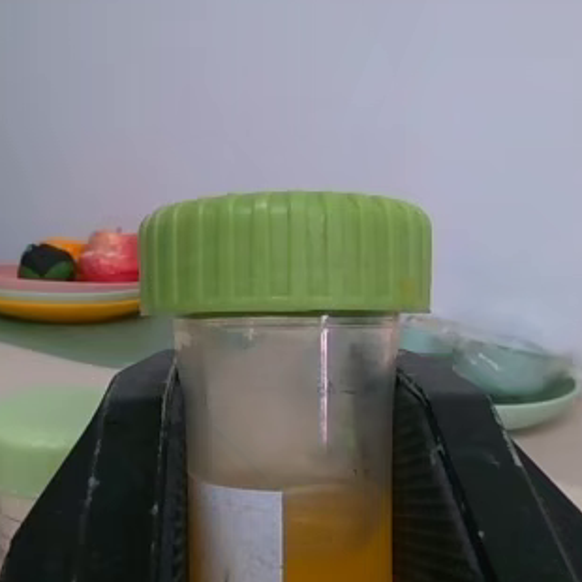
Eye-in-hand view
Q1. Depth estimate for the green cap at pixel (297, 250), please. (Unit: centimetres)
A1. approx. 7.5 centimetres

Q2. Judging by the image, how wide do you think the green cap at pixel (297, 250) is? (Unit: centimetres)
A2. approx. 1.2 centimetres

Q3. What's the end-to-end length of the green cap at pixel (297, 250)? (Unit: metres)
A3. approx. 0.033 metres

